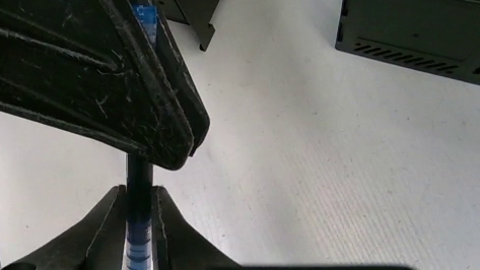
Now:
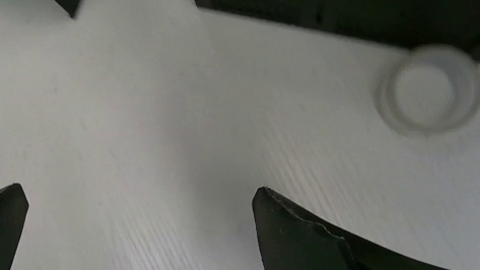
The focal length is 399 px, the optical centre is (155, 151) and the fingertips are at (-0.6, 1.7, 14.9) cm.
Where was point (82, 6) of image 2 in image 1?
[214, 41]
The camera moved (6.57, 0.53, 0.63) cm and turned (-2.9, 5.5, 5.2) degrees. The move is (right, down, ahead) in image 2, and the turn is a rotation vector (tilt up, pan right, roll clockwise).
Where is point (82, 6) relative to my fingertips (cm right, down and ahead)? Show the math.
In image 1: (214, 41)
Lens distortion: small
Corrected for the turn = (214, 41) rotated by (2.9, -5.5, -5.2) degrees = (165, 17)
Parallax in x = 165 − 82 = 83 px
Pixels from centre = 165 − 155 = 10 px
Depth = (focal length × move right − pixels from centre × move ahead) ÷ parallax = (399 × 6.57 − 10 × 0.63) ÷ 83 = (2621.43 − 6.3) ÷ 83 = 2615.13 ÷ 83 = 31.5 cm
Right of the camera = (x − centre x) × depth ÷ focal length = (82 − 155) × 31.5 ÷ 399 = -5.8 cm
Down from the camera = (y − centre y) × depth ÷ focal length = (6 − 151) × 31.5 ÷ 399 = -11.4 cm
Offset = (right, down, depth) − fingertips = (-5.8, -11.4, 31.5) − (-0.6, 1.7, 14.9) = (-5.2, -13.1, 16.6) cm
Between the fingers? no
